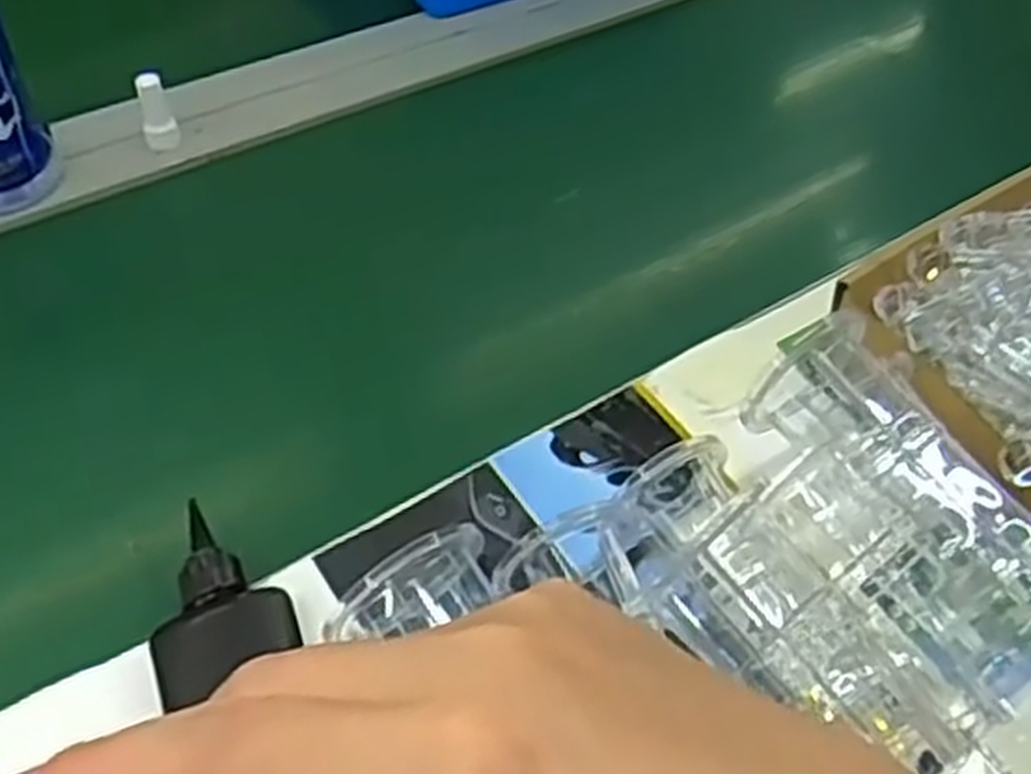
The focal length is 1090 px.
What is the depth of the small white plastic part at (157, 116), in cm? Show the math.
Endpoints: (146, 72), (166, 152)
Actual size ≈ 5.2 cm
Size in pixels = √((166 − 146)² + (152 − 72)²) = 82 px
Distance = focal length × actual size ÷ size in pixels = 1090 × 5.2 ÷ 82 = 69.1 cm
